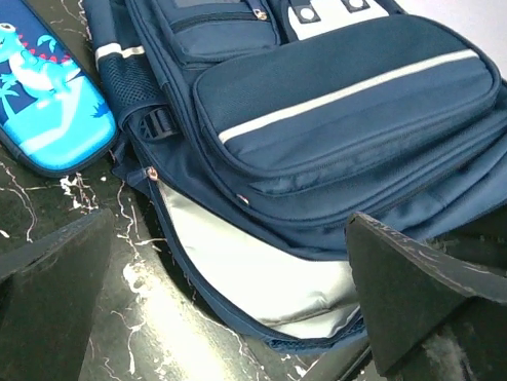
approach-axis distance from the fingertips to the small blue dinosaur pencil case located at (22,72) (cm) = 22.4
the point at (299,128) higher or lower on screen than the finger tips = higher
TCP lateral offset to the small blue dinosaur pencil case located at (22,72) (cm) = 19.7 to the left
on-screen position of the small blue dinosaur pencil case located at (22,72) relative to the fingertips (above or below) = above
